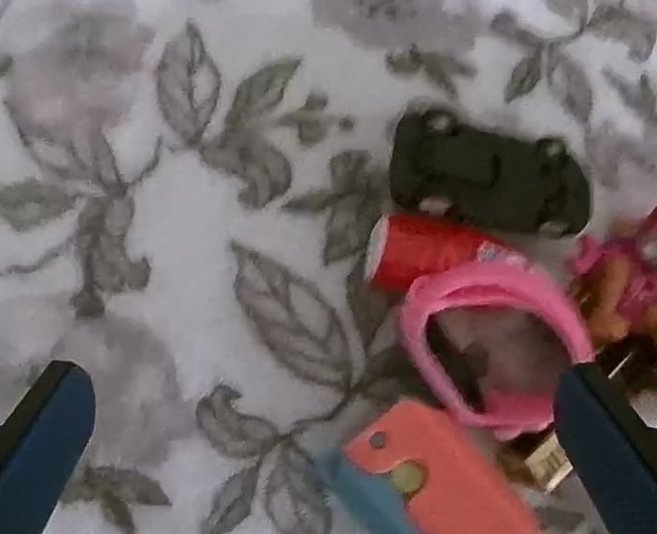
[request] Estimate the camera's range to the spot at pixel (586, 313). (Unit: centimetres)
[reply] Looks like 17.4 centimetres.
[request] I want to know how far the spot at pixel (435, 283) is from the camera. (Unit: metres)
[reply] About 0.165 metres.
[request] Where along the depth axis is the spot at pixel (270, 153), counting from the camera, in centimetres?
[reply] The camera is 20.5 centimetres from the spot at pixel (270, 153).
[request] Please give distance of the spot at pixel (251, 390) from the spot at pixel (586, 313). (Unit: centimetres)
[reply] Around 11.0 centimetres, point to point.
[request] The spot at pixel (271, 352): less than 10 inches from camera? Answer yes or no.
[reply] Yes
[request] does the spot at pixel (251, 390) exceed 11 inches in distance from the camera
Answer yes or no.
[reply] No
